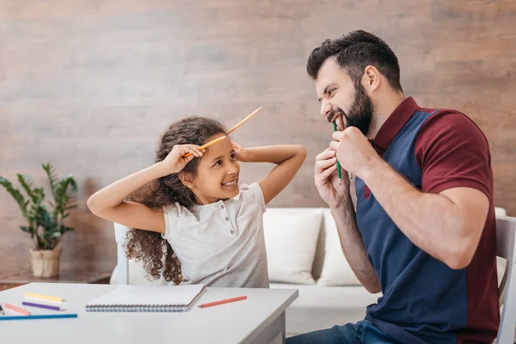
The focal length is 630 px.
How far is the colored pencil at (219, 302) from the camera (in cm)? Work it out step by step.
Edge pixels: (197, 307), (247, 297)
Physical size across the view ≈ 11.6 cm
Size in pixels = √((247 - 197)² + (307 - 297)²) = 51 px
Distance = focal length × physical size / size in pixels = 630 × 11.6 / 51 = 143.3 cm
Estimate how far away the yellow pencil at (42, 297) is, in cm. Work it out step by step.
Edge pixels: (23, 294), (65, 300)
Physical size across the view ≈ 10.3 cm
Size in pixels = √((65 - 23)² + (300 - 294)²) = 42 px
Distance = focal length × physical size / size in pixels = 630 × 10.3 / 42 = 154.5 cm
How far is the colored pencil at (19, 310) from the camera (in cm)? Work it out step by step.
Edge pixels: (4, 304), (30, 314)
Physical size across the view ≈ 6.3 cm
Size in pixels = √((30 - 4)² + (314 - 304)²) = 28 px
Distance = focal length × physical size / size in pixels = 630 × 6.3 / 28 = 141.8 cm
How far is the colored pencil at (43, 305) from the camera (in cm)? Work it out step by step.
Edge pixels: (22, 302), (64, 309)
Physical size across the view ≈ 9.9 cm
Size in pixels = √((64 - 22)² + (309 - 302)²) = 43 px
Distance = focal length × physical size / size in pixels = 630 × 9.9 / 43 = 145.0 cm
